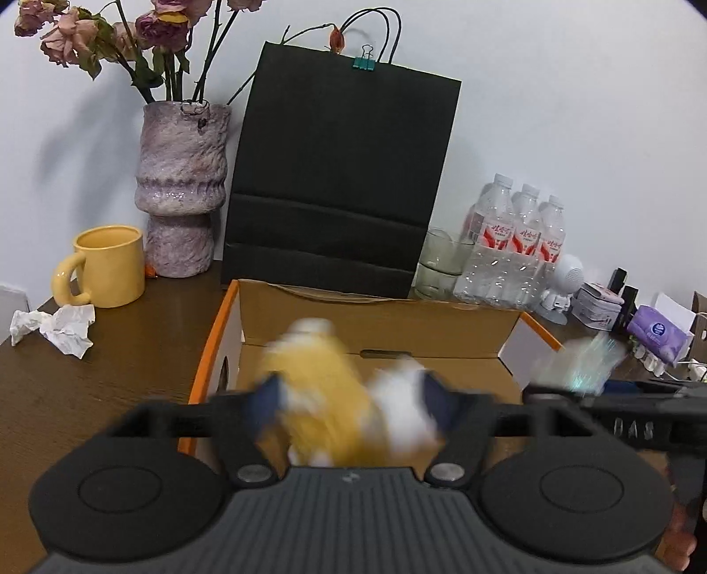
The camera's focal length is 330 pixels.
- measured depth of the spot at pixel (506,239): 19.6 inches
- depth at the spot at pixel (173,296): 14.9 inches
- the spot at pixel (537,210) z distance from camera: 20.0 inches
